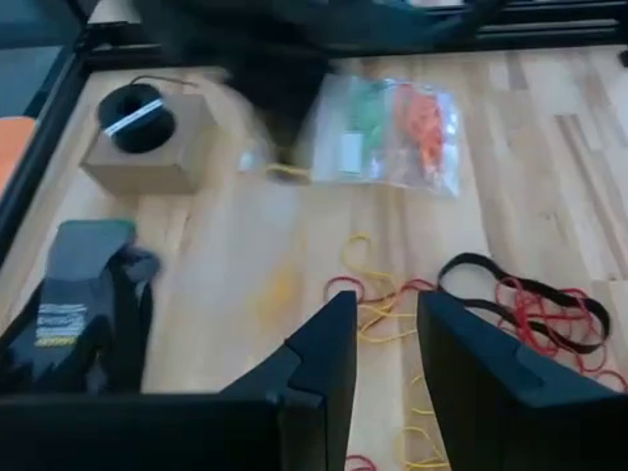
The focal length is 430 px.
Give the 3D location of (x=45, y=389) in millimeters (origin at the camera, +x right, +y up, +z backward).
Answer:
(-220, -126, -365)

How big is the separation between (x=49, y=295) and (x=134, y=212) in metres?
0.115

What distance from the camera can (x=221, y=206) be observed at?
0.467 m

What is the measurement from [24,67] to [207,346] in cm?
227.6

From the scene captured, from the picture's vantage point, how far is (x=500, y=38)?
52.9cm

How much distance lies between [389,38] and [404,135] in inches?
11.38

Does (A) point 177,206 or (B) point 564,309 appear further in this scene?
(A) point 177,206

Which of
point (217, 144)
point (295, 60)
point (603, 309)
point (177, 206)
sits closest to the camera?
point (295, 60)

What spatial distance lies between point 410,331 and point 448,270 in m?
0.071

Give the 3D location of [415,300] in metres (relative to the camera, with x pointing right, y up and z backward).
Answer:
(0.093, -0.059, -0.381)

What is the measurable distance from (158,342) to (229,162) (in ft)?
0.694

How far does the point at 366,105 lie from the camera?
1.582ft

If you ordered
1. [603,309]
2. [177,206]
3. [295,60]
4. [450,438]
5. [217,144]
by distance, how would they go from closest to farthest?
1. [450,438]
2. [295,60]
3. [603,309]
4. [177,206]
5. [217,144]

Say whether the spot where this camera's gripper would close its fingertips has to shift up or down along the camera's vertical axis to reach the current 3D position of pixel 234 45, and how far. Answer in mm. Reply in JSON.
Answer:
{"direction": "up", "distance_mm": 127}

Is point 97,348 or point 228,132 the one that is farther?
point 228,132

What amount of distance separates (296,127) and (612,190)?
354 mm

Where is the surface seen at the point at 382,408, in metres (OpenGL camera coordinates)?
(0.056, -0.141, -0.339)

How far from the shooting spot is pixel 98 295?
0.412 metres

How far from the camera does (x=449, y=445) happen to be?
0.081 m

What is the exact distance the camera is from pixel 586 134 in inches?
17.76

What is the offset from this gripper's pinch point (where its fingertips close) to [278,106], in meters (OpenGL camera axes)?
(-0.041, 0.097, -0.149)

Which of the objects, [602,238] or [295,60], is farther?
[602,238]

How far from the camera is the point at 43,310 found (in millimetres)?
408

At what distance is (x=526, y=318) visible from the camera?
354 millimetres

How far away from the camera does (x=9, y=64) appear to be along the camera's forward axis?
6.890 ft

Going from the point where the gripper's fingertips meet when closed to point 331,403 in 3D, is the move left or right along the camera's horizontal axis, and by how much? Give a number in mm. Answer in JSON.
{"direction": "left", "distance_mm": 18}

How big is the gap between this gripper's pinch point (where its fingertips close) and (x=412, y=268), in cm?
30.0
